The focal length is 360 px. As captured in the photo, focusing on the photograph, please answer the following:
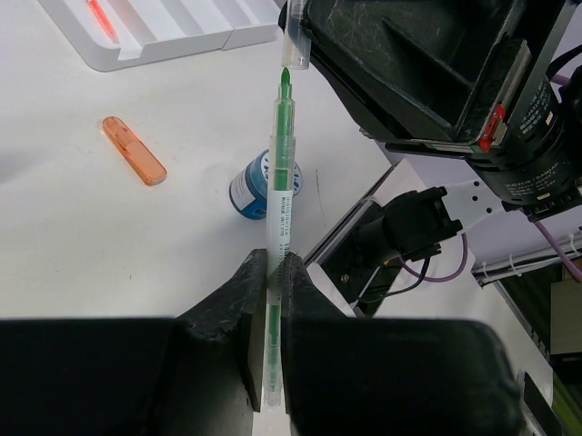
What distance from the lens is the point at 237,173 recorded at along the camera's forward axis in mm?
465

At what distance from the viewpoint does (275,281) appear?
0.126m

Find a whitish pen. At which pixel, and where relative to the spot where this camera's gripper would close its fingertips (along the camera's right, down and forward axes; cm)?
(283, 194), offset (0.3, -2.6, -1.7)

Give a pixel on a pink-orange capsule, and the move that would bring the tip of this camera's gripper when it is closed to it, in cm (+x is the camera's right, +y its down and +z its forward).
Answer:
(134, 151), offset (-16.0, -9.1, 22.6)

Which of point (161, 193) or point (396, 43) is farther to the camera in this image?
point (161, 193)

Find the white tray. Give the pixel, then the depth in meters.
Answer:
(195, 34), 0.494 meters

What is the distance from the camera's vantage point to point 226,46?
21.27 inches

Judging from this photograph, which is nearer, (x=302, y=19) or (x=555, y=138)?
(x=302, y=19)

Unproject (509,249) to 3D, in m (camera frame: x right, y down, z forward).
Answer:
(0.446, 0.057, 0.723)

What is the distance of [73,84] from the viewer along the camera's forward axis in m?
0.373

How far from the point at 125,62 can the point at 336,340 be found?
468 mm

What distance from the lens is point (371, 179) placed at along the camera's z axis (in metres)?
0.657

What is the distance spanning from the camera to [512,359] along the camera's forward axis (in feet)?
2.360

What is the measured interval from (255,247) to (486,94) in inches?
12.93

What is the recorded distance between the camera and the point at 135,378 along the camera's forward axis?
0.031 meters

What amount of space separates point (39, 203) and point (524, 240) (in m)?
0.787

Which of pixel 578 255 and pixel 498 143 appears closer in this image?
pixel 498 143

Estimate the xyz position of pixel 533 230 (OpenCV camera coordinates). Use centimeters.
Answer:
(46.7, 1.7, 68.1)

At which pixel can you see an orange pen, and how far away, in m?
(100,15), 0.422 m

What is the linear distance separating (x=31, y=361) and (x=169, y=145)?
41.6 centimetres

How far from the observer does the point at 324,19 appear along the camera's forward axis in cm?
11.9
